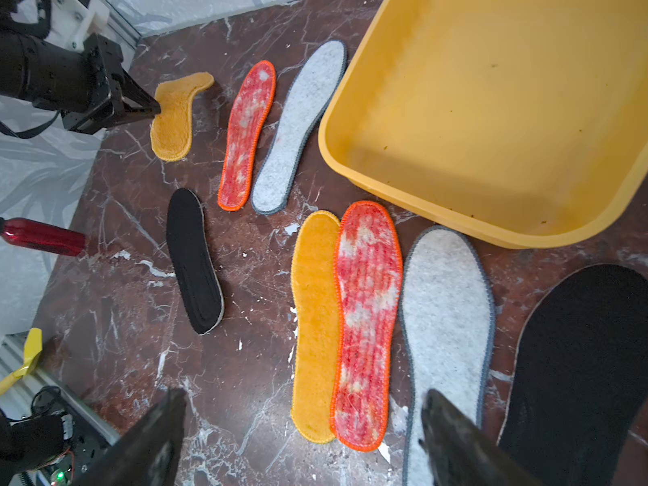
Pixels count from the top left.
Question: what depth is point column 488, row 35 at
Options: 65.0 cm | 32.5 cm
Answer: 32.5 cm

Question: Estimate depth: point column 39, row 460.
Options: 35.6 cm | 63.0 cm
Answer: 35.6 cm

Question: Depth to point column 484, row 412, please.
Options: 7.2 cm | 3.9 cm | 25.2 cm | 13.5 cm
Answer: 25.2 cm

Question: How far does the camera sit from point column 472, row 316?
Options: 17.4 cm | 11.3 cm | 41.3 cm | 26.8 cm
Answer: 26.8 cm

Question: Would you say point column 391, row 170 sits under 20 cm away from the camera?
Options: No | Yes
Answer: No

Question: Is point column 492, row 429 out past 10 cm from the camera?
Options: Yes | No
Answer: Yes

